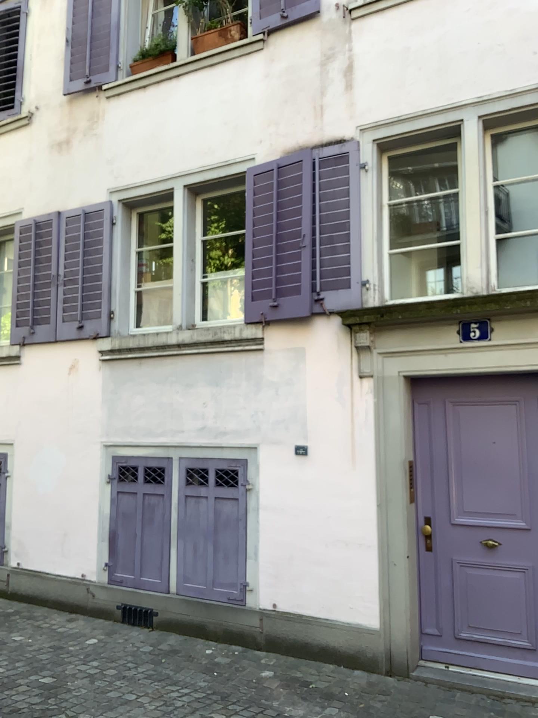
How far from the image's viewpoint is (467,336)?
423 cm

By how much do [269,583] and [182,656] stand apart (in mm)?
837

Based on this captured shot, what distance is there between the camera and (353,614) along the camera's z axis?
4371 mm

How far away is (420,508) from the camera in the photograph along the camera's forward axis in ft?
14.5

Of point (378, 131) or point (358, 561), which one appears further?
point (378, 131)

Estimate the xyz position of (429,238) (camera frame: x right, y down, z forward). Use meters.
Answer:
(1.21, -0.90, 4.59)

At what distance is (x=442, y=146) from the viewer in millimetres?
4559

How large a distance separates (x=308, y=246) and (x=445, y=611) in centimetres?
291

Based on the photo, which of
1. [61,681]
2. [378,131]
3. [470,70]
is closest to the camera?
[61,681]

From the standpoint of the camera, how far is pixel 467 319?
4.26 meters

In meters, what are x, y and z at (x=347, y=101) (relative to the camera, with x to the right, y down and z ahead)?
(0.62, -2.05, 4.83)

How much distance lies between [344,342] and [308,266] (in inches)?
26.7

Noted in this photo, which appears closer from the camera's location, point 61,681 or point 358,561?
point 61,681

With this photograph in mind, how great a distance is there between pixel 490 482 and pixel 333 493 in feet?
3.70

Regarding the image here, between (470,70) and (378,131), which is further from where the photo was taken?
(378,131)

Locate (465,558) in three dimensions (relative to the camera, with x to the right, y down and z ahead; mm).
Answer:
(1389, 1432, 4289)

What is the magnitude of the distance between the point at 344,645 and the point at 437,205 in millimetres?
3336

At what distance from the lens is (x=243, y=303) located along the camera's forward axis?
4.99m

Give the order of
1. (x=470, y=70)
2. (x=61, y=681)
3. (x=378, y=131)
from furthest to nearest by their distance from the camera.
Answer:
(x=378, y=131), (x=470, y=70), (x=61, y=681)

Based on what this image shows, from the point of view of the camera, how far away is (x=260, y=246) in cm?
493

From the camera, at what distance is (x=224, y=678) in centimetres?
414

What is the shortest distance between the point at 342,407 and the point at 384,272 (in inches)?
42.8

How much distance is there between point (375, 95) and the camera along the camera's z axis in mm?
4719
